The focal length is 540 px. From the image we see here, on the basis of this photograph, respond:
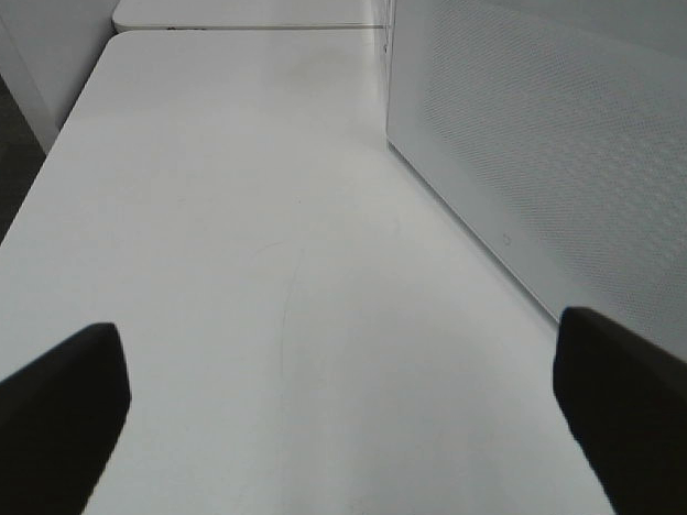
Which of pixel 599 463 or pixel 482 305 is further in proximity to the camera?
pixel 482 305

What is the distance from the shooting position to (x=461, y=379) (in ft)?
1.236

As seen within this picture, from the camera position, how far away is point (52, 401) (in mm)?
94

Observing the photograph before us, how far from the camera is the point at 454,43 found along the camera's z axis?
37.7 cm

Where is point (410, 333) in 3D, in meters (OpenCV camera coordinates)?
(0.049, 0.056, 0.400)

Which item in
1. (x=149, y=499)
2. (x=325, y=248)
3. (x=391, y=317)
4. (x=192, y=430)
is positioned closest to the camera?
(x=149, y=499)

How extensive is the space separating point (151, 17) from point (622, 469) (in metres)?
0.756

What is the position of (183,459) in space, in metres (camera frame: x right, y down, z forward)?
(-0.100, 0.126, 0.347)

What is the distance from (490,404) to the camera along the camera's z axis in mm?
366

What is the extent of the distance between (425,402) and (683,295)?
0.165 metres

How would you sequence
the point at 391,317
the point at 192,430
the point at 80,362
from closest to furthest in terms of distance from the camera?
the point at 80,362
the point at 192,430
the point at 391,317

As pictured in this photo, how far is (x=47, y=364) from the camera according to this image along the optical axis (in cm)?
9.8

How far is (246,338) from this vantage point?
40.1cm

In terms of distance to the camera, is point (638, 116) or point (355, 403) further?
point (355, 403)

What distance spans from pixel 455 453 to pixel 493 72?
24.5 centimetres

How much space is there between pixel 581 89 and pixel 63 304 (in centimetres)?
39.0

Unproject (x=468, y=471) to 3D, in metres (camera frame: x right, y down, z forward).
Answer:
(0.076, 0.130, 0.339)

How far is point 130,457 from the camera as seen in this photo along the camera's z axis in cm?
34.9

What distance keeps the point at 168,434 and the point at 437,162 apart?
0.964ft

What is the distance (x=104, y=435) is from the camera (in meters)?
0.113

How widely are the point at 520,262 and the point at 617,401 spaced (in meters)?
0.328

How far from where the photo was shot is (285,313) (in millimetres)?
414

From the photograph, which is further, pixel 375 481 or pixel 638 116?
pixel 375 481
